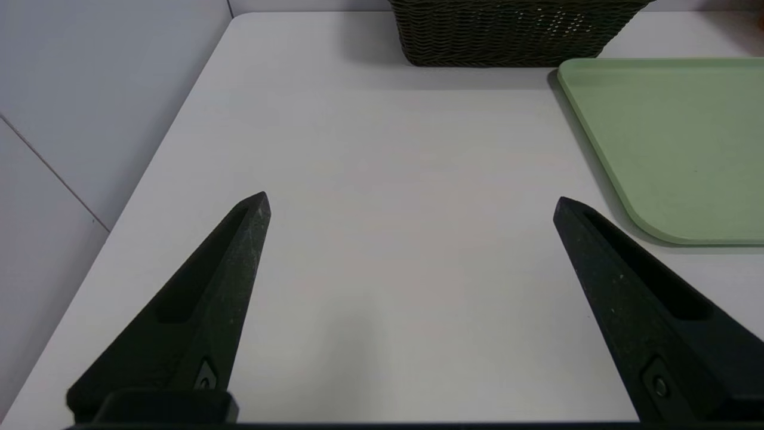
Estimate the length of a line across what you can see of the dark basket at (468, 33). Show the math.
Actual size: about 23.9 cm
Edges: (399, 33), (616, 33)
Size in pixels = 616 - 399 = 217 px
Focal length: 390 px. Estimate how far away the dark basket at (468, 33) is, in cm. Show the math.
Depth = focal length * actual size / size in pixels = 390 * 23.9 / 217 = 43.0 cm
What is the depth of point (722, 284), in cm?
27.5
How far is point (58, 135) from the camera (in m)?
0.27
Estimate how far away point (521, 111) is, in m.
0.41
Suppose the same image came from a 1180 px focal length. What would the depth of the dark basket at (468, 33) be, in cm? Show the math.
Depth = focal length * actual size / size in pixels = 1180 * 23.9 / 217 = 130.0 cm
